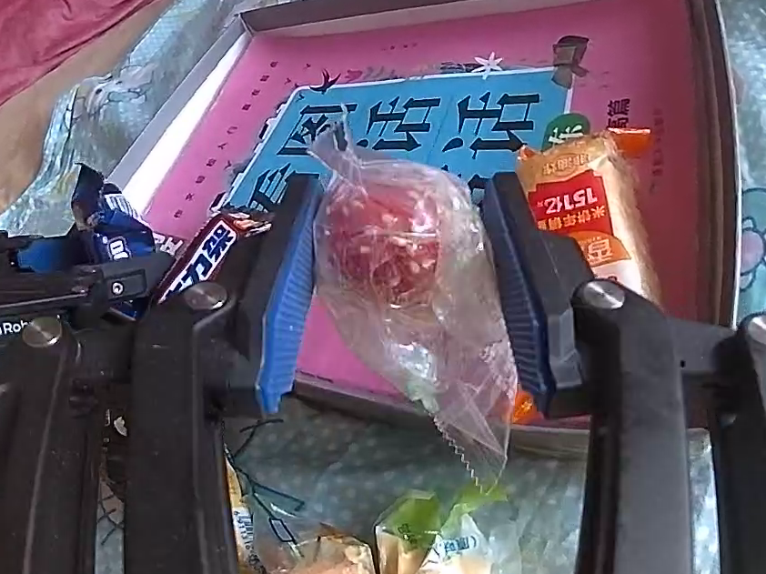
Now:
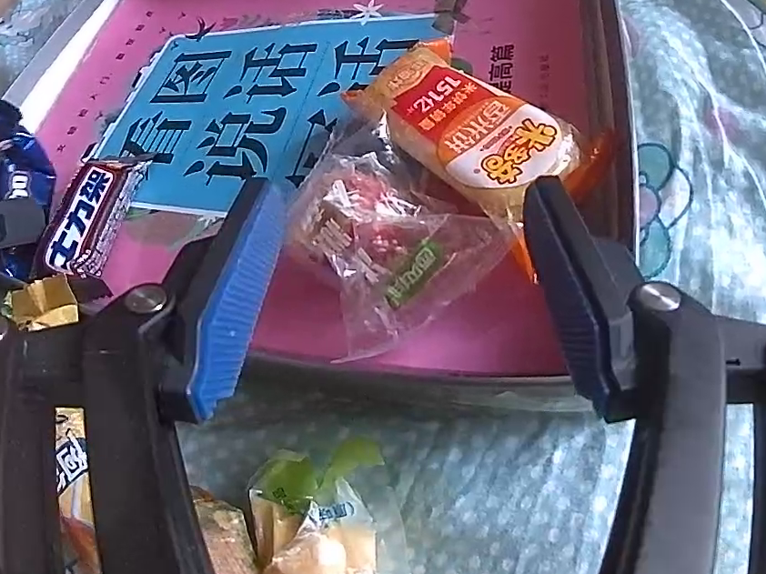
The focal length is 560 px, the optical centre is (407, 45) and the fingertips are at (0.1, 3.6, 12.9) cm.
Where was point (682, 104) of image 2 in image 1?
out of view
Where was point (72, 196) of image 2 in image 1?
[196, 247]
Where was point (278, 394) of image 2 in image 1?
[412, 440]
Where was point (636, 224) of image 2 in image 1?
[738, 266]
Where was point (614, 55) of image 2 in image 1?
[723, 104]
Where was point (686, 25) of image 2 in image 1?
out of view
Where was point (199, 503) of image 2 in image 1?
[327, 536]
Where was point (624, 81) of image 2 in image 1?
[731, 128]
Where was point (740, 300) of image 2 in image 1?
out of view
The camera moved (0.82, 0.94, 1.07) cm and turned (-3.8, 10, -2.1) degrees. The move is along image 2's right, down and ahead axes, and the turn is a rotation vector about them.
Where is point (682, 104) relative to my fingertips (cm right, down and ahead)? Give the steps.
In image 1: out of view, so can't triangulate
Depth by eye ≈ 18.6 cm
Right of the camera ≈ 10.1 cm
Down from the camera ≈ 2.1 cm
From the fingertips = (right, down, depth) - fingertips = (10.1, 2.1, 18.6) - (0.1, 3.6, 12.9) = (10.0, -1.5, 5.7) cm
If I closed now, would that point be between the fingertips? no
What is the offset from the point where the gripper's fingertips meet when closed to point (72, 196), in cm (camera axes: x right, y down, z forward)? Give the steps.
In image 1: (196, 247)
Lens distortion: too large to triangulate
Depth by eye ≈ 19.3 cm
Right of the camera ≈ -13.7 cm
Down from the camera ≈ 6.2 cm
From the fingertips = (right, down, depth) - fingertips = (-13.7, 6.2, 19.3) - (0.1, 3.6, 12.9) = (-13.8, 2.6, 6.4) cm
If I closed now, would that point be between the fingertips? no
